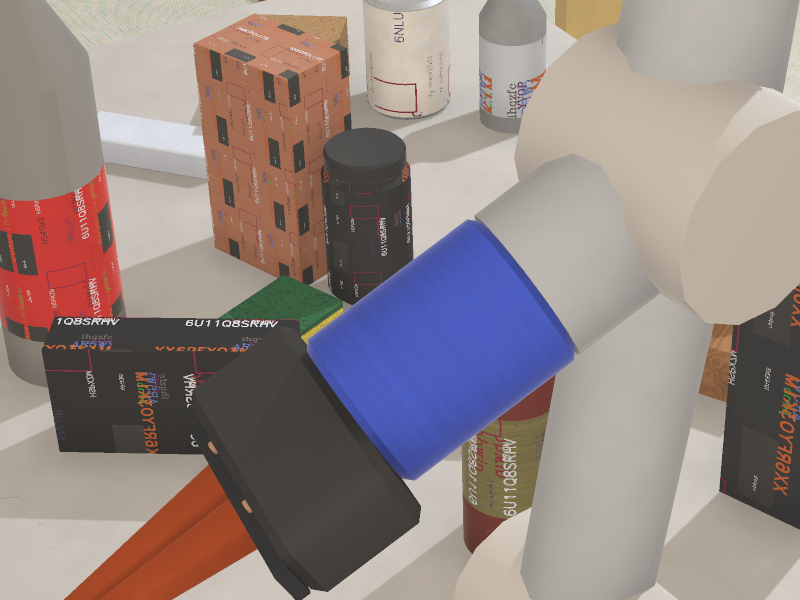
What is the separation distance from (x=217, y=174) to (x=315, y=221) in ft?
0.285

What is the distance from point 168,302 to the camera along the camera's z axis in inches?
54.42

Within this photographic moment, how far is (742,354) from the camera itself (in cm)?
111.4

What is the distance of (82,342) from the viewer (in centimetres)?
119.4

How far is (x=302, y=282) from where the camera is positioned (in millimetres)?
1386

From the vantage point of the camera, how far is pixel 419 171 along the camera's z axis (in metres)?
1.529

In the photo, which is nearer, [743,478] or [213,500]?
[213,500]

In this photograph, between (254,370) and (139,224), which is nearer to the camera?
(254,370)

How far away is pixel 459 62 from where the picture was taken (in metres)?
1.689

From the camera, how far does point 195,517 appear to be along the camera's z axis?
0.666m

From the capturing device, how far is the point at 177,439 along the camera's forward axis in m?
1.225

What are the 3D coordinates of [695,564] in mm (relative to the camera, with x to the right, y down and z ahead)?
(181, 162, 1128)

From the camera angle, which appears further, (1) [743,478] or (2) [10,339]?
(2) [10,339]

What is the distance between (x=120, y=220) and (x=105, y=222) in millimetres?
225

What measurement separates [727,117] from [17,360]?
0.784 m

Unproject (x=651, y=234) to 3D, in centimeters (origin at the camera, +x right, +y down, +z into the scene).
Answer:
(8.6, -2.3, 63.1)

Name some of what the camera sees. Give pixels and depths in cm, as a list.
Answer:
- box (270, 140): 133.1 cm

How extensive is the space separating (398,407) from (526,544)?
0.232 metres
